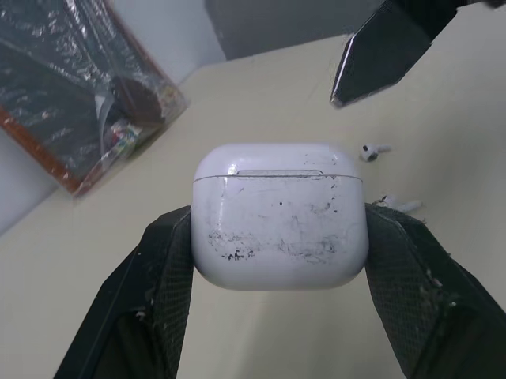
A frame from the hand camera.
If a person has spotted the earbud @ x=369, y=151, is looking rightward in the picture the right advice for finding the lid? no
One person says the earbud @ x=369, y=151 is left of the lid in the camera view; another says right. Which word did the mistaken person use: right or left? left
